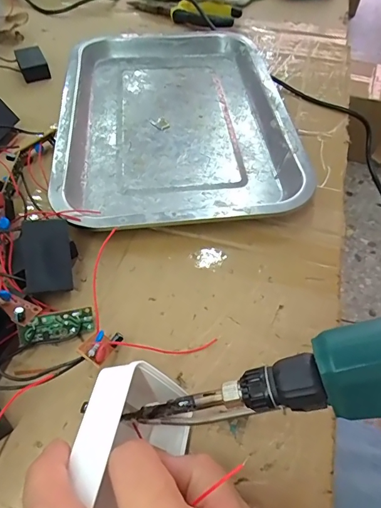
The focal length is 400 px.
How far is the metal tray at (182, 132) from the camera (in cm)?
39.2
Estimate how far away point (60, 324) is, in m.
0.245
